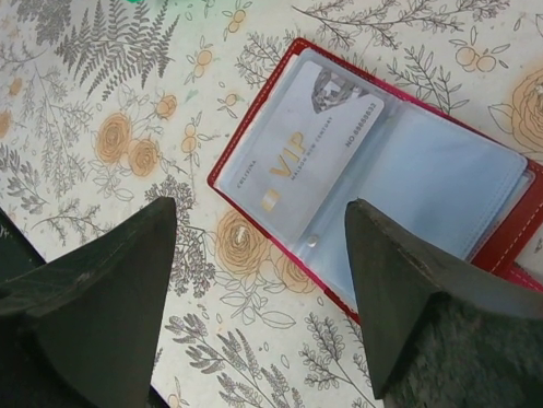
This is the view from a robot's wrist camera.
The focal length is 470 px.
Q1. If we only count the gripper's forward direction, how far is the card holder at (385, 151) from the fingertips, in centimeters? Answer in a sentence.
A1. Along the gripper's pointing direction, the card holder at (385, 151) lies ahead of the fingertips by 6.2 cm.

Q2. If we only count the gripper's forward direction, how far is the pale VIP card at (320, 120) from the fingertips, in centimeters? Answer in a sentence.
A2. Along the gripper's pointing direction, the pale VIP card at (320, 120) lies ahead of the fingertips by 8.9 cm.

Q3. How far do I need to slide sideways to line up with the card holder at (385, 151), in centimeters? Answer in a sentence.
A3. The sideways correction needed to align the end effector with the card holder at (385, 151) is 5.9 cm to the right.

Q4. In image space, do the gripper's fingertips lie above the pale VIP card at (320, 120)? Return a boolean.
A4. False.

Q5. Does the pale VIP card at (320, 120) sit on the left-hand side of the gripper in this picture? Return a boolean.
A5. False

